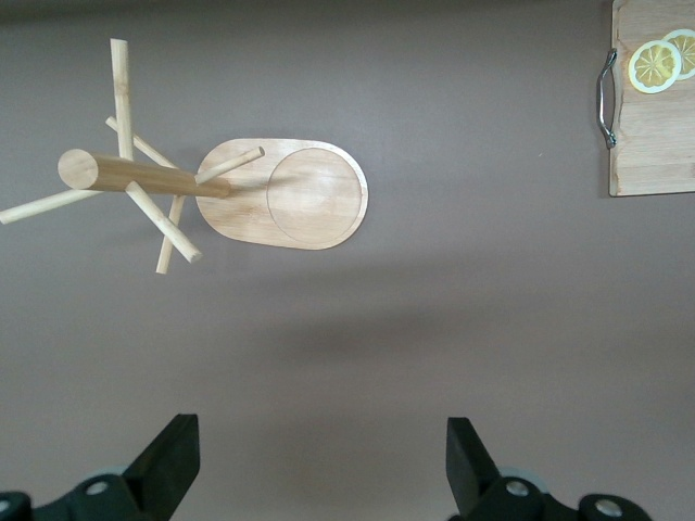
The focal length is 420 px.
How far off is the point at 471,188 from whoever took this picture? Tell me briefly. Roughly 0.539 m from the viewpoint.
Out of the point at 529,493 and the point at 595,187, which one is the farther away? Answer in a sentence. The point at 595,187 lies farther out.
i need the depth for the point at 99,73
Tell me briefly. Roughly 0.519 m from the viewpoint.
More than 0.4 m between the camera and the point at 559,92? Answer yes or no. Yes.
Checking: how far is the point at 670,70 from my camera right now? Tell me briefly. Depth: 0.494 m.
What is the Euclidean distance between the point at 336,46 and the point at 99,73? Answer in a sentence. It's about 0.297 m.
Say the depth of the point at 336,46. Answer in a sentence. It's about 0.514 m away.
